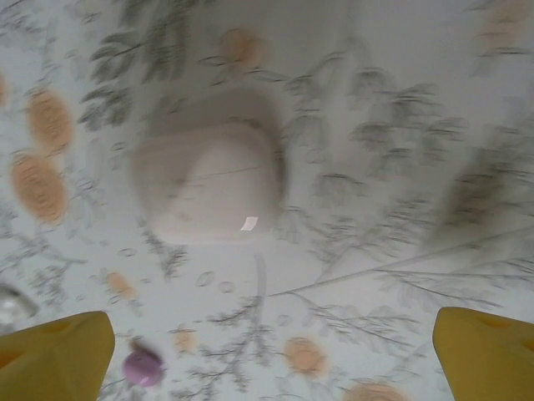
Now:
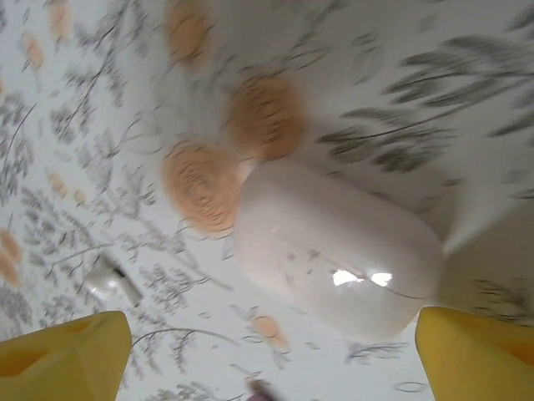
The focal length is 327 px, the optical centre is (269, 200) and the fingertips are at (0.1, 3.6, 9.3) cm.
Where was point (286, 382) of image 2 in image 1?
[148, 327]
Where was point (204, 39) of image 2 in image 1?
[3, 83]
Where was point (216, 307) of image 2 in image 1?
[83, 284]
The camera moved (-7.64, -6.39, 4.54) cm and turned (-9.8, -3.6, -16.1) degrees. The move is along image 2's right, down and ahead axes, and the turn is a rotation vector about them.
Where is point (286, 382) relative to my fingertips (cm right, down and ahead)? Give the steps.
Match in image 1: (148, 327)
Lens distortion: small
Without the rotation = (148, 327) rotated by (9.8, 3.6, 16.1) degrees = (154, 232)
Parallax in y = 232 - 382 = -150 px
Pixels from centre = 232 - 200 = 32 px
Depth = (focal length * move down - pixels from centre * move ahead) / parallax = (327 * (-6.39) - 32 * 4.54) / (-150) = (-2089.53 - 145.28) / (-150) = -2234.81 / (-150) = 14.9 cm
Right of the camera = (x - centre x) * depth / focal length = (286 - 269) * 14.9 / 327 = 0.8 cm
Down from the camera = (y - centre y) * depth / focal length = (382 - 200) * 14.9 / 327 = 8.3 cm
Offset = (right, down, depth) - fingertips = (0.8, 8.3, 14.9) - (0.1, 3.6, 9.3) = (0.7, 4.7, 5.6) cm
If I closed now, would that point be between the fingertips? no
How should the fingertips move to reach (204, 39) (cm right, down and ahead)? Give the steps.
Match in image 1: (3, 83)
Lens distortion: small
Without the rotation = (3, 83) rotated by (9.8, 3.6, 16.1) degrees = (63, -50)
Parallax in x = 63 - 204 = -141 px
Pixels from centre = 63 - 269 = -206 px
Depth = (focal length * move right - pixels from centre * move ahead) / parallax = (327 * (-7.64) - (-206) * 4.54) / (-141) = (-2498.28 - (-935.24)) / (-141) = -1563.04 / (-141) = 11.1 cm
Right of the camera = (x - centre x) * depth / focal length = (204 - 269) * 11.1 / 327 = -2.2 cm
Down from the camera = (y - centre y) * depth / focal length = (39 - 200) * 11.1 / 327 = -5.5 cm
Offset = (right, down, depth) - fingertips = (-2.2, -5.5, 11.1) - (0.1, 3.6, 9.3) = (-2.3, -9.1, 1.8) cm
If I closed now, would that point be between the fingertips? no
